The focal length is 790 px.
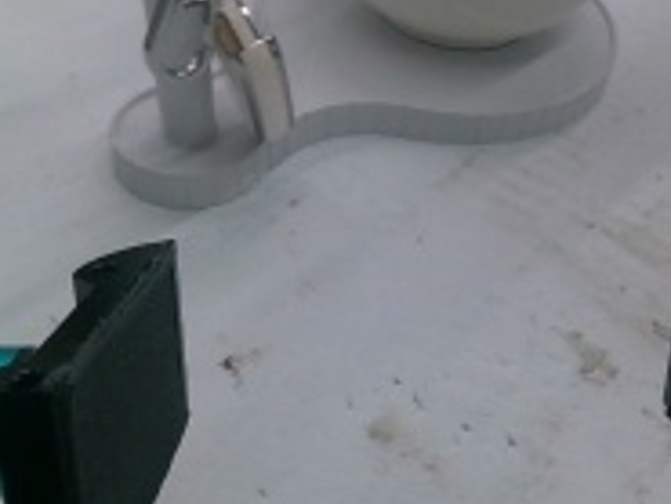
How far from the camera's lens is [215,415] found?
232mm

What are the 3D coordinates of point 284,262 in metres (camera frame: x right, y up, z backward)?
(-0.017, -0.004, -0.275)

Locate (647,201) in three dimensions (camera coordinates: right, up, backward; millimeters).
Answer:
(125, 20, -312)

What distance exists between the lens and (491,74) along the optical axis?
1.125 feet

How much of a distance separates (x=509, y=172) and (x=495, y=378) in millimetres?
103

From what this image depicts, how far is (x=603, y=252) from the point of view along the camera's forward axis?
0.952 feet

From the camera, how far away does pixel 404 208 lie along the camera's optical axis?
299mm

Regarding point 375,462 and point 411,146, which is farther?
point 411,146

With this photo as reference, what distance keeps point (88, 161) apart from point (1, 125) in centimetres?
4.2

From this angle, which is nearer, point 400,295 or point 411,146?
point 400,295

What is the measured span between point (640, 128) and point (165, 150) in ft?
0.672

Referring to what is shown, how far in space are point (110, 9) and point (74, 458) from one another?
0.345m

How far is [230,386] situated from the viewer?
240mm

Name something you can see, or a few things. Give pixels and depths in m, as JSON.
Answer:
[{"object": "keys", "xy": [215, 38], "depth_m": 0.272}]

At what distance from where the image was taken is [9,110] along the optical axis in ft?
1.061

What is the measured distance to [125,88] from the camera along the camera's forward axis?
13.29 inches

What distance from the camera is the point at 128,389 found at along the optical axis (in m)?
0.088

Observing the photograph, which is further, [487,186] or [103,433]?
[487,186]
